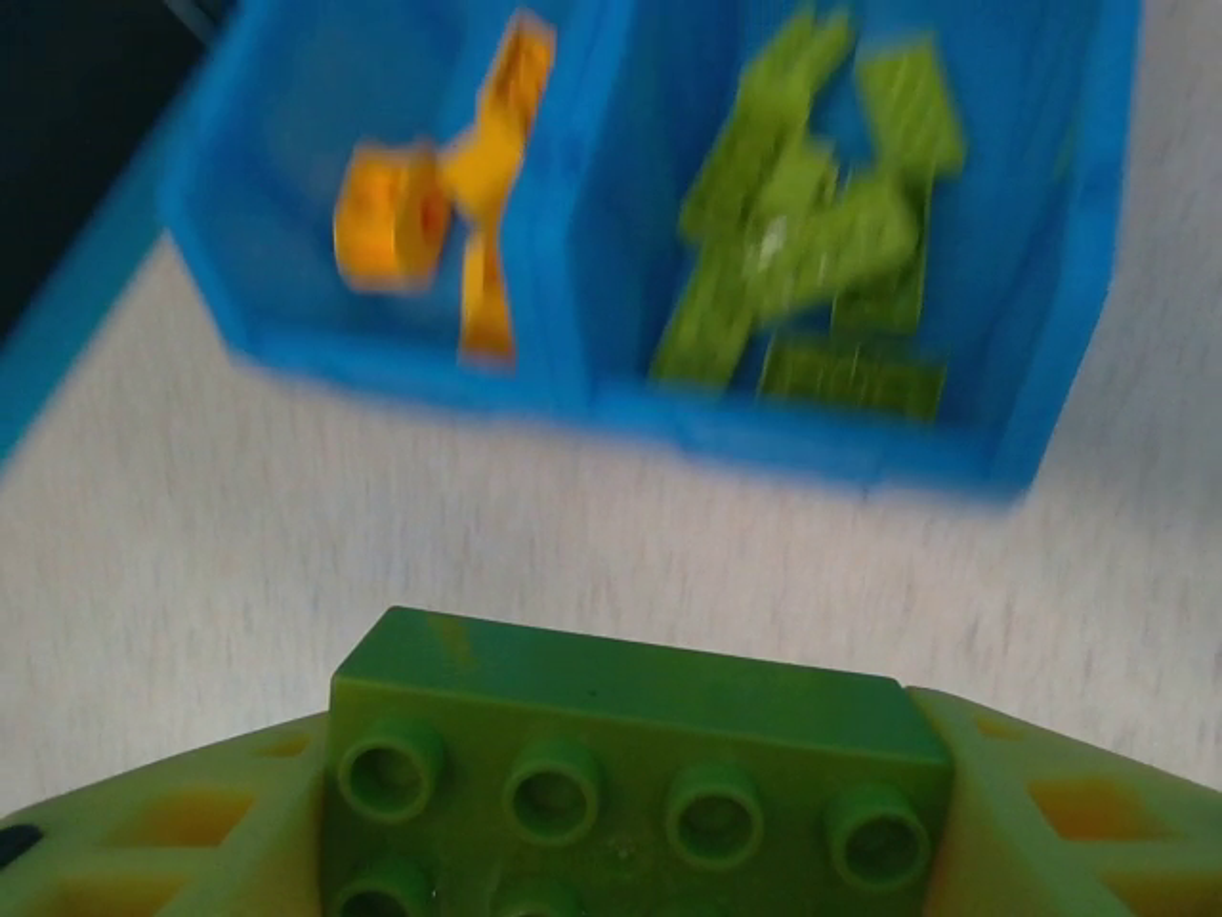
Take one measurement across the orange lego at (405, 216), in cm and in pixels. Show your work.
Real size ≈ 5.3 cm
Endpoints: (335, 216), (449, 216)
Size in pixels = 449 − 335 = 114 px
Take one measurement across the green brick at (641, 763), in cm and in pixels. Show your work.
Real size ≈ 6.0 cm
Endpoints: (327, 763), (949, 763)
Size in pixels = 949 − 327 = 622 px
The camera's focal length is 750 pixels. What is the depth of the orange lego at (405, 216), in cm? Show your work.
Distance = focal length × real size ÷ size in pixels = 750 × 5.3 ÷ 114 = 34.9 cm
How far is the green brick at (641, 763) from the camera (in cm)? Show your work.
Distance = focal length × real size ÷ size in pixels = 750 × 6.0 ÷ 622 = 7.2 cm
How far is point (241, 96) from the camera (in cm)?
28.7
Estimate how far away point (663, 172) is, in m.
0.297
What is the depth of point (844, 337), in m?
0.287
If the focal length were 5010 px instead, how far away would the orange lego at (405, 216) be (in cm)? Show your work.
Distance = focal length × real size ÷ size in pixels = 5010 × 5.3 ÷ 114 = 232.9 cm
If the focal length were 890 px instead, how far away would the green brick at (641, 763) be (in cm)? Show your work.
Distance = focal length × real size ÷ size in pixels = 890 × 6.0 ÷ 622 = 8.6 cm
